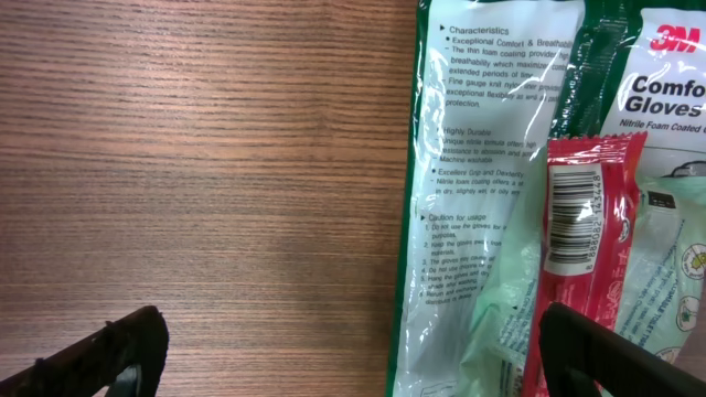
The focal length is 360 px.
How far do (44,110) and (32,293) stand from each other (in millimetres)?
81

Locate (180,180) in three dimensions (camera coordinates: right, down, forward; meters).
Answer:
(-0.071, -0.008, 0.145)

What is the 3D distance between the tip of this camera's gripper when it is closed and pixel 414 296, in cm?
5.5

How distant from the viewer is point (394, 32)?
13.3cm

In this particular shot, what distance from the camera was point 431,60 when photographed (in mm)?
125

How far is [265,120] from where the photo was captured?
14.0 cm

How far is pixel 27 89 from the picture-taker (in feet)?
0.44

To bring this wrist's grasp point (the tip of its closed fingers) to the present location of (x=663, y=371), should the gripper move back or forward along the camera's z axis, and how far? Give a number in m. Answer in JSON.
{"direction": "back", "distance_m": 0.034}

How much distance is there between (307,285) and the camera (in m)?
0.16

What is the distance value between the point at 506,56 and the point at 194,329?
17.1cm

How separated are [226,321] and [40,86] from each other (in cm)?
11.9

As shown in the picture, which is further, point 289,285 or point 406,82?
point 289,285

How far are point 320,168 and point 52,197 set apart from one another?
11.0cm

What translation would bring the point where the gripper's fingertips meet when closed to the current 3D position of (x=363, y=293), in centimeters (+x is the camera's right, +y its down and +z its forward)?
(0.5, 0.9, 6.6)

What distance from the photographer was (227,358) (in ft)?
0.55

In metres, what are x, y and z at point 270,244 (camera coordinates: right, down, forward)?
(-0.036, 0.019, 0.153)

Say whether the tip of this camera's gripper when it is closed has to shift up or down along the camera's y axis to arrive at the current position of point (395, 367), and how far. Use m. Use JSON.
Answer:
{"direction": "down", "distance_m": 0.041}

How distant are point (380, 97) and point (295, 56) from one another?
0.117 feet

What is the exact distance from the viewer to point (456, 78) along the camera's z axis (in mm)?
125

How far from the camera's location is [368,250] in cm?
15.6

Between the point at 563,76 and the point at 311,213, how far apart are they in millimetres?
107

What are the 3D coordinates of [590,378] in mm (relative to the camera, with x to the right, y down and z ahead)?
(47, 36, 70)

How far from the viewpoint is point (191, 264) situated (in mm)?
154
